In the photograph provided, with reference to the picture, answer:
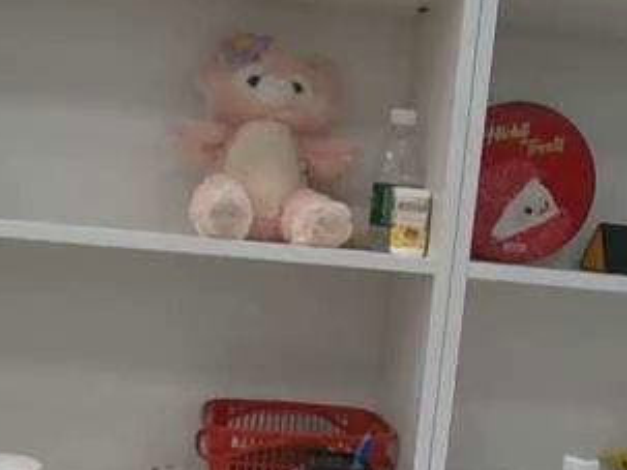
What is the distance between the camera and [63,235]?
0.890 m

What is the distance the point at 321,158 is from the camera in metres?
1.065

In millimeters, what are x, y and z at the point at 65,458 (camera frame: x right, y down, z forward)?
(-358, 322, 1130)

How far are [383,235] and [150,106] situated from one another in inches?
14.88

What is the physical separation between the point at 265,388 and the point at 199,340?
119 mm

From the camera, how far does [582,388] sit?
1.227 meters

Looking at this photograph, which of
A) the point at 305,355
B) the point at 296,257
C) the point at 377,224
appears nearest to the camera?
the point at 296,257

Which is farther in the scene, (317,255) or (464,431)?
(464,431)

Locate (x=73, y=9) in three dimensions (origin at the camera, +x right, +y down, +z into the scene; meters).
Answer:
(-0.327, -0.305, 1.125)

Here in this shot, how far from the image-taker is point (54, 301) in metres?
1.129

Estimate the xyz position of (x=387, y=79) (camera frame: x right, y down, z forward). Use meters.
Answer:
(0.104, -0.216, 1.177)

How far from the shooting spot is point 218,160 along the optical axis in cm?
105.4

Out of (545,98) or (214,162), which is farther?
(545,98)

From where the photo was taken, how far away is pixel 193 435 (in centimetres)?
115.5

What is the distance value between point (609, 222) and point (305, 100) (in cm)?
50.2

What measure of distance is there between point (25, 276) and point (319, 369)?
439 millimetres

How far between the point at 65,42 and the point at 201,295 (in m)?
0.393

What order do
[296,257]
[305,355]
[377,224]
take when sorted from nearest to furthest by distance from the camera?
1. [296,257]
2. [377,224]
3. [305,355]

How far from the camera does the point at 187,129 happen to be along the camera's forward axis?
1.042 m

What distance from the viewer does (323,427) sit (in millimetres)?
1160

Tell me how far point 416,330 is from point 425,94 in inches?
12.33

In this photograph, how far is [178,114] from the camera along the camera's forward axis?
1.145 m

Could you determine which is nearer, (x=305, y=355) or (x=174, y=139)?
(x=174, y=139)
